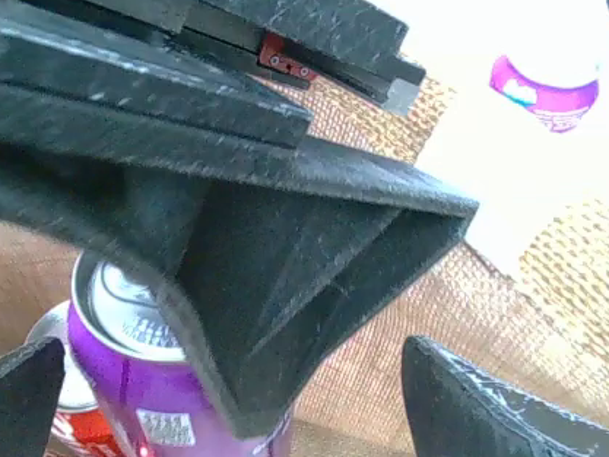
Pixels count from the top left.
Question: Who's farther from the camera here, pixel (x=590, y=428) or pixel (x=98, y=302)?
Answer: pixel (x=98, y=302)

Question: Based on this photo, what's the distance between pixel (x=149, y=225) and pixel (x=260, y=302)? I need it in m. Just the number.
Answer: 0.042

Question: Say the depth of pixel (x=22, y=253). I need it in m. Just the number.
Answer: 0.268

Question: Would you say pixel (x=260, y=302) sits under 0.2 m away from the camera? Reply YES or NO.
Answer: YES

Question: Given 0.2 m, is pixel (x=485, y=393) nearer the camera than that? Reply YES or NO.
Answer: YES

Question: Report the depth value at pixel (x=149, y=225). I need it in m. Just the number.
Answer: 0.070

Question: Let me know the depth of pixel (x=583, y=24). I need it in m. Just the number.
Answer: 0.558

